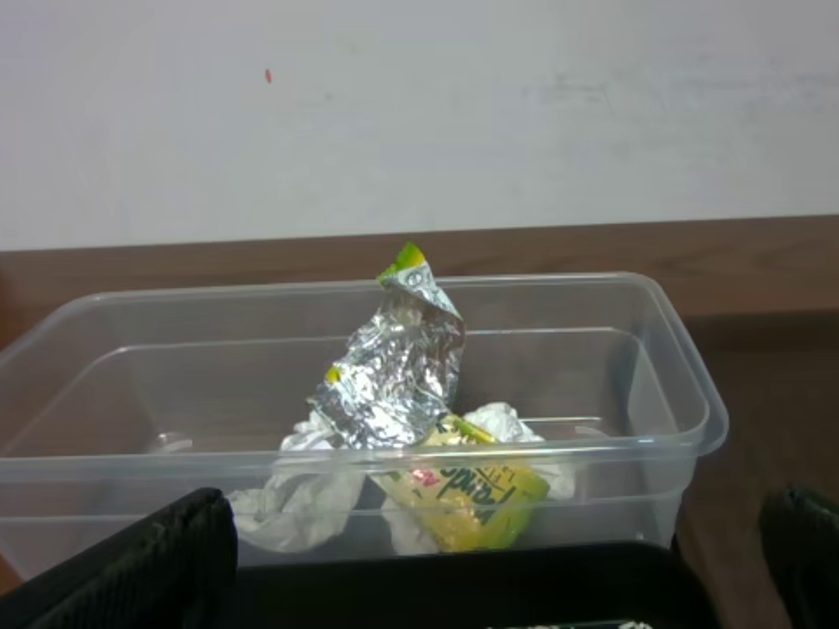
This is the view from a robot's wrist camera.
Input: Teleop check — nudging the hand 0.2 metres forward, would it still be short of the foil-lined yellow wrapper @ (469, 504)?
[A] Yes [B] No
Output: B
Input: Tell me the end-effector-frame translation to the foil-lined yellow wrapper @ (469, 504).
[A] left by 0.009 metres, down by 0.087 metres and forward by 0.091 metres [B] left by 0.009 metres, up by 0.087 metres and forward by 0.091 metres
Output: A
